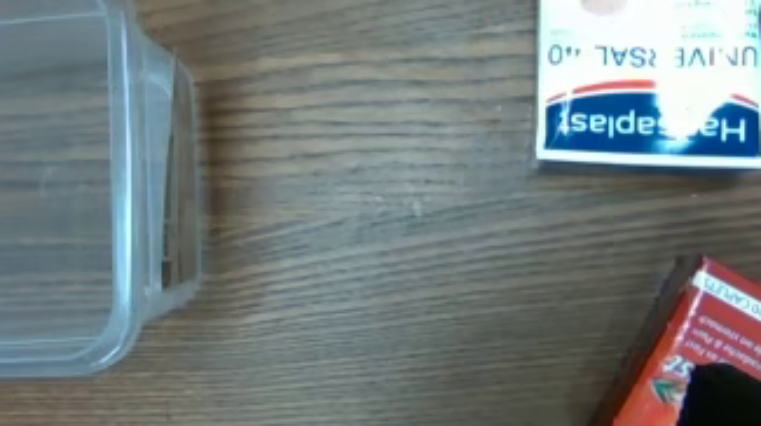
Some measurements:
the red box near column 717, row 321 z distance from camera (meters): 0.262
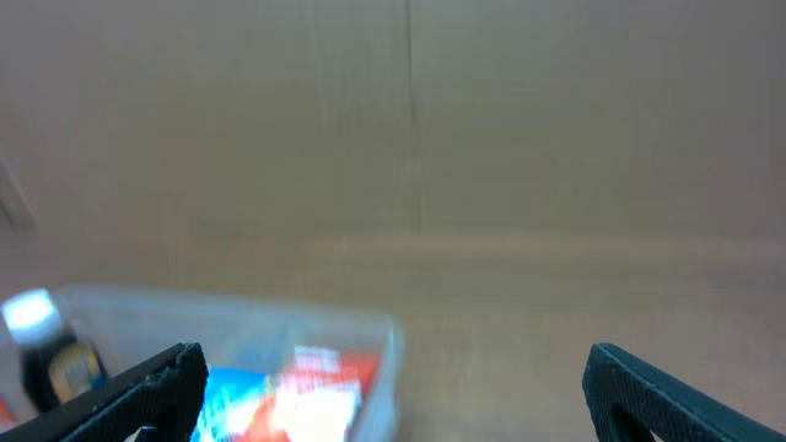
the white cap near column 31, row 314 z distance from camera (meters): 0.305
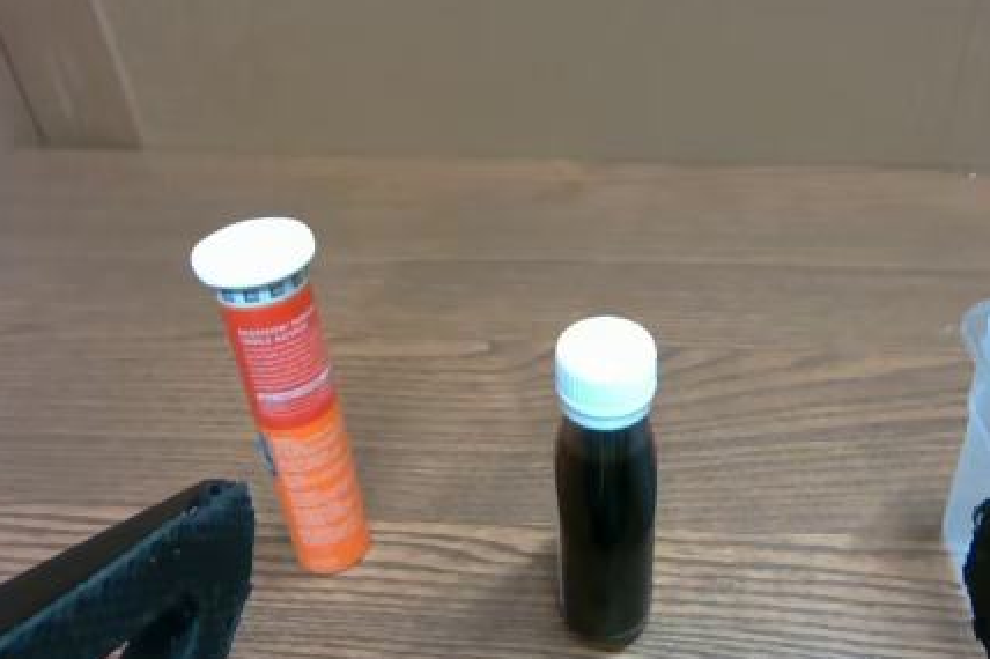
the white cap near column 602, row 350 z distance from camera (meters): 0.214
